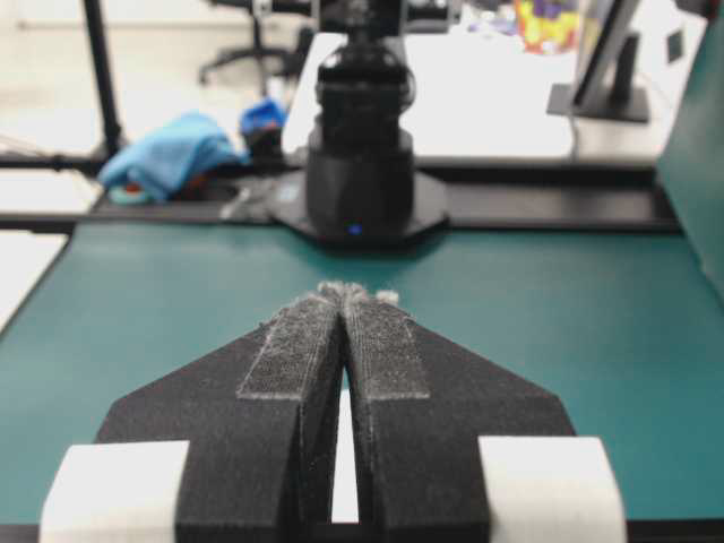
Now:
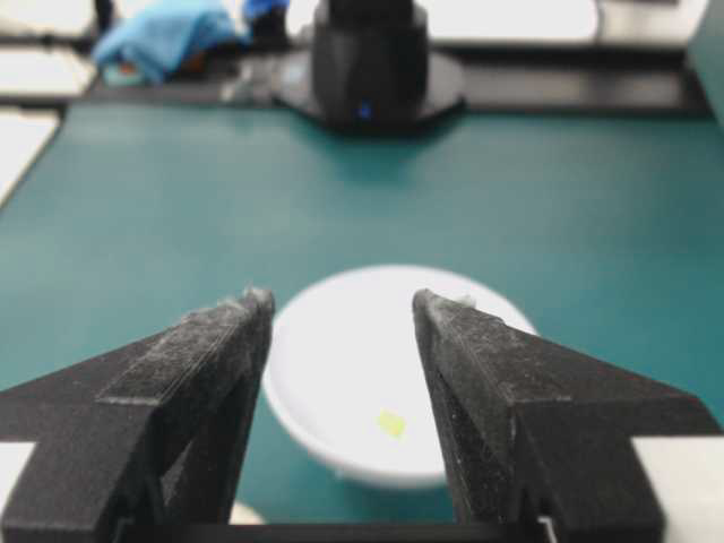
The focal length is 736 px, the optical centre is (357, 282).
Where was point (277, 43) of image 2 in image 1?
[274, 163]
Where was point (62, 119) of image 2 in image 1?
[70, 237]
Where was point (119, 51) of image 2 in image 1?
[125, 172]
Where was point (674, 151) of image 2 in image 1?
[647, 265]
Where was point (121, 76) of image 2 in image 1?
[126, 195]
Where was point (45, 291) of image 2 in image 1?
[49, 406]
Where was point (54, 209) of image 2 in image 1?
[60, 325]
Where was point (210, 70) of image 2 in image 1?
[211, 190]
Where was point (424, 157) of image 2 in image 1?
[411, 273]
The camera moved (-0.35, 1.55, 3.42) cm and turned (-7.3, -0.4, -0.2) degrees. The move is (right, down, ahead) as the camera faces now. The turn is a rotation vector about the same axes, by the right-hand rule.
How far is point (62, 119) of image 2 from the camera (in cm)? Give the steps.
Same point in image 1: (70, 237)
Lens distortion: small
With the camera's turn undone = (70, 237) rotated by (7.3, 0.4, 0.2) degrees = (72, 141)
Disparity in y = 141 - 119 = 22 px
Pixels from centre = 141 - 282 = -141 px
Depth = (focal length * move down - pixels from centre * move ahead) / disparity = (736 * 1.55 - (-141) * 3.42) / 22 = (1140.8 - (-482.22)) / 22 = 1623.02 / 22 = 73.8 cm
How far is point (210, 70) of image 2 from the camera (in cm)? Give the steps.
Same point in image 1: (211, 190)
Lens distortion: small
With the camera's turn undone = (211, 190) rotated by (7.3, 0.4, 0.2) degrees = (213, 92)
Disparity in y = 92 - 70 = 22 px
Pixels from centre = 92 - 282 = -190 px
Depth = (focal length * move down - pixels from centre * move ahead) / disparity = (736 * 1.55 - (-190) * 3.42) / 22 = (1140.8 - (-649.8)) / 22 = 1790.6 / 22 = 81.4 cm
